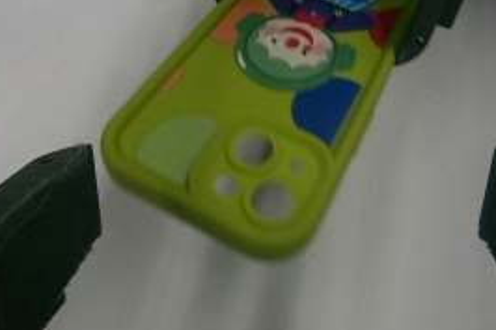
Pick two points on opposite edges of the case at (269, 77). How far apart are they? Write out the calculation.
Physical span ~ 7.5 cm
Edges: (189, 37), (365, 125)
Apparent span = sqrt((365 - 189)**2 + (125 - 37)**2) = 197 px
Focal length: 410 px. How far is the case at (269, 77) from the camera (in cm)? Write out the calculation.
Depth = focal length * physical span / apparent span = 410 * 7.5 / 197 = 15.6 cm
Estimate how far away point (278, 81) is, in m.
0.147
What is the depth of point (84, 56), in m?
0.253
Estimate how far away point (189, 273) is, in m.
0.189
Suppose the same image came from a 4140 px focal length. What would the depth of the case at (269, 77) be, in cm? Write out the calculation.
Depth = focal length * physical span / apparent span = 4140 * 7.5 / 197 = 157.6 cm
